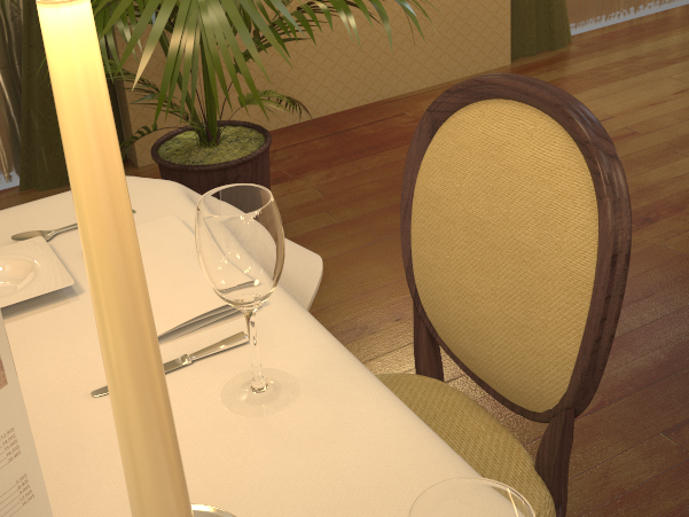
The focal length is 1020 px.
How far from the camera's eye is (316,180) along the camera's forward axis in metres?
3.35

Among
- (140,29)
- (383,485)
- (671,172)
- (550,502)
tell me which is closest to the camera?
(383,485)

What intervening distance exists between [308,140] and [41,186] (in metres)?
0.94

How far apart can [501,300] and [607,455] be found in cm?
87

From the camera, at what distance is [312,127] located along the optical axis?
3760mm

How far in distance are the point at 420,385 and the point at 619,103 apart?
2504 mm

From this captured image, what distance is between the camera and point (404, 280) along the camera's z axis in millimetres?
2751

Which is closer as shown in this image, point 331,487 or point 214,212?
point 331,487

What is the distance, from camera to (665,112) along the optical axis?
364 centimetres

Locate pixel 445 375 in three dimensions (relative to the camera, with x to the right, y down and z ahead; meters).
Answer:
(0.23, 0.27, 2.37)

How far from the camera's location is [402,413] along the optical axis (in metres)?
1.05

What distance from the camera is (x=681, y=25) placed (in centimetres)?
452

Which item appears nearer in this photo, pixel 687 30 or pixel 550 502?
pixel 550 502

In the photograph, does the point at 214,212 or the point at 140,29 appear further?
the point at 140,29

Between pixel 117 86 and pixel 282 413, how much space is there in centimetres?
264

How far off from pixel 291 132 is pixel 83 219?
3.43m

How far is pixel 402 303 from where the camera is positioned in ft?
8.69

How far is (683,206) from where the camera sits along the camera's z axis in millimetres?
3004

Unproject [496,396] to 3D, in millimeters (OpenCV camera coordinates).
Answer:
(219, 197, 1479)

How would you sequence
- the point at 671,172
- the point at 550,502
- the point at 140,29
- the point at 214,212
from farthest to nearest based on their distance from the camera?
the point at 671,172, the point at 140,29, the point at 550,502, the point at 214,212

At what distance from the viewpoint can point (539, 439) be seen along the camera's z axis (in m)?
2.15

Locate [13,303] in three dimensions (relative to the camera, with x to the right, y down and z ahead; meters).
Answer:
(-0.41, 0.05, 1.25)

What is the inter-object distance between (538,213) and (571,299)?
116 millimetres
